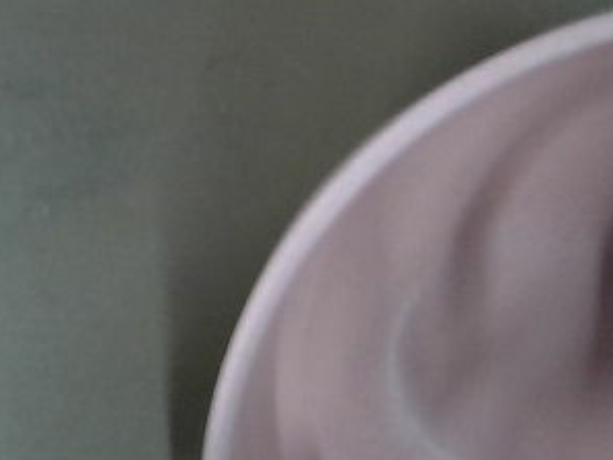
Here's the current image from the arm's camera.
1. Looking at this photo, what's the depth of point (x=100, y=90) (millimeters)? Answer in a sentence.
Point (x=100, y=90) sits 160 mm from the camera.
2. How far away does point (x=222, y=44) sit from the point where this was shot (millimeters)? Answer in a sentence.
The camera sees point (x=222, y=44) at a depth of 161 mm.
3. How far from the camera would you say point (x=353, y=170) is (millimeters)? Answer in a sentence.
Seen from the camera, point (x=353, y=170) lies at a depth of 164 mm.
4. what's the real distance point (x=572, y=446) to point (x=100, y=90)
I need it in millimeters. Answer in a sentence.
The actual distance between point (x=572, y=446) and point (x=100, y=90) is close to 106 mm.
5. Camera distance of point (x=551, y=444) (millimeters)? Answer in a sentence.
From where the picture was taken, point (x=551, y=444) is about 183 mm away.
6. How far does the camera sit from point (x=61, y=328) (millimeters)? Answer in a sentence.
Along the camera's viewing axis, point (x=61, y=328) is 168 mm out.
7. How far away does point (x=572, y=446) sit from the point where this was shot (millimeters)? Answer in a sentence.
The estimated depth of point (x=572, y=446) from the camera is 183 mm.
8. Range to point (x=367, y=214) (millimeters)? Answer in a sentence.
Along the camera's viewing axis, point (x=367, y=214) is 165 mm out.
